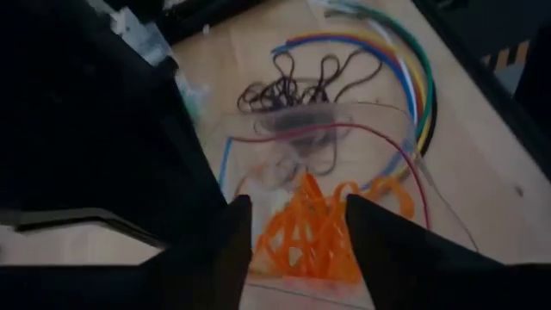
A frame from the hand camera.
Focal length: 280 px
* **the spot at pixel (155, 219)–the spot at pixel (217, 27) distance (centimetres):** 45.4
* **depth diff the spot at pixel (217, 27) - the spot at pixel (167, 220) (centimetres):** 37.7
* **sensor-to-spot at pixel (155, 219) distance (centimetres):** 8.9
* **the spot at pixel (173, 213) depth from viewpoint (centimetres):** 9.3
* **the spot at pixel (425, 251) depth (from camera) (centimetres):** 6.3
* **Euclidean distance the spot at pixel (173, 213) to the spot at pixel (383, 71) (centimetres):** 31.5
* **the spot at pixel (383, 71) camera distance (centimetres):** 33.3
